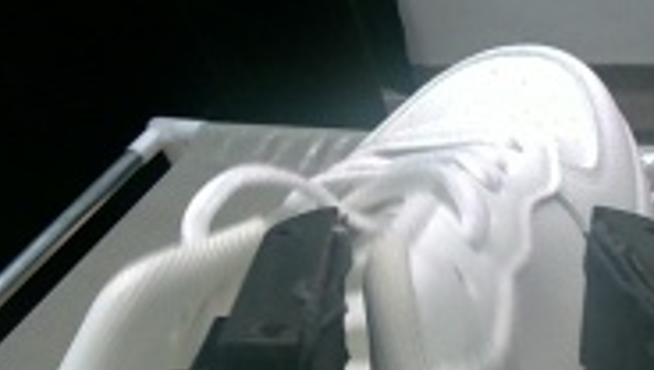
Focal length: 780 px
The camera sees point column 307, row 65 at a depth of 1.44 m.
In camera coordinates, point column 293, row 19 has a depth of 1.39 m.
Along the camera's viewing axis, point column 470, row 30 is 1.75 m out.
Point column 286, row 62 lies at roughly 1.45 m from the camera.
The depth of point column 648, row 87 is 1.63 m.
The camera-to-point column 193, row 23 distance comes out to 1.42 m.
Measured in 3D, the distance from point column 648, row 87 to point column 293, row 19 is 0.80 m.
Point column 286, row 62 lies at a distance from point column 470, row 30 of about 0.51 m.
